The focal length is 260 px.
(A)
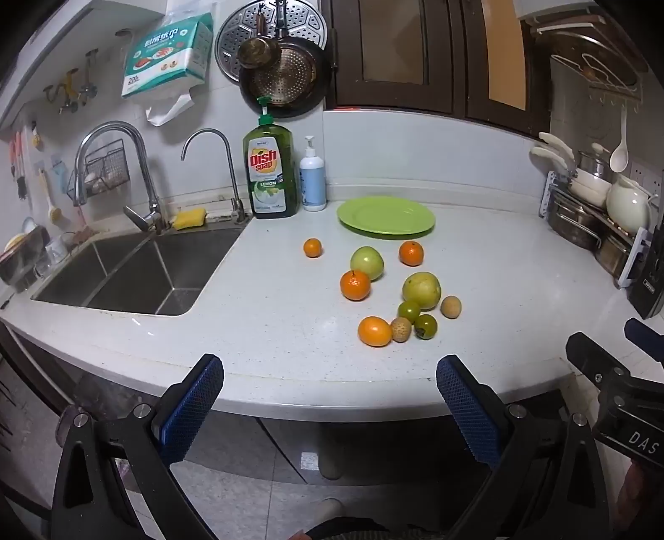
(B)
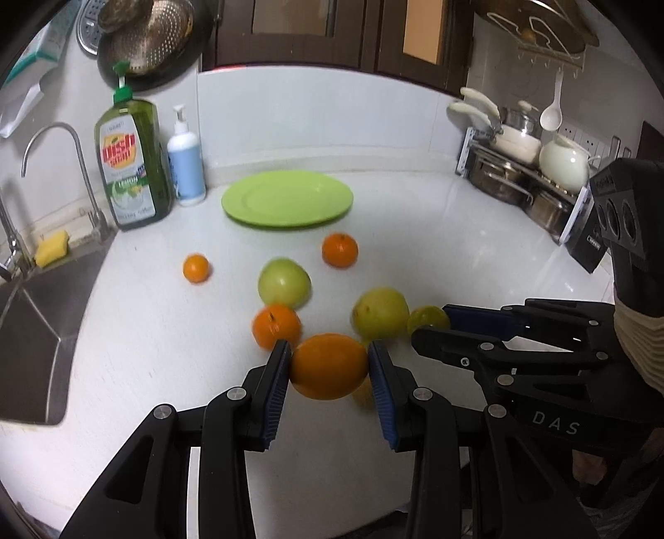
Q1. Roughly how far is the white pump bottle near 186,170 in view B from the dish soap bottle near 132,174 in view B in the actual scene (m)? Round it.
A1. 0.10

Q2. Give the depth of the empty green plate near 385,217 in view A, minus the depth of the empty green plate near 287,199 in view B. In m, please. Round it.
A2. 0.16

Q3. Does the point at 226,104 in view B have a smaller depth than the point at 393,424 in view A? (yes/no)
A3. No.

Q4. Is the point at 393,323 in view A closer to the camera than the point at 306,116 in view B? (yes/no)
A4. Yes.

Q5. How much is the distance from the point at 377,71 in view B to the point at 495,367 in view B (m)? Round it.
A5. 0.70

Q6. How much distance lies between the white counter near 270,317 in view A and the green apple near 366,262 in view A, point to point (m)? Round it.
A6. 0.15

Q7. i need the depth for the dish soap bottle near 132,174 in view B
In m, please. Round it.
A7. 0.29

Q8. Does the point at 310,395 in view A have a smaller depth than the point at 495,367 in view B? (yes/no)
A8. No.

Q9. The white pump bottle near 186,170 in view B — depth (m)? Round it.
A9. 0.36

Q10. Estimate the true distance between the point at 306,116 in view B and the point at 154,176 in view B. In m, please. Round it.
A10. 0.33

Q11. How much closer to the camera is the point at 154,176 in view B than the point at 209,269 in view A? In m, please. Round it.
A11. 0.37

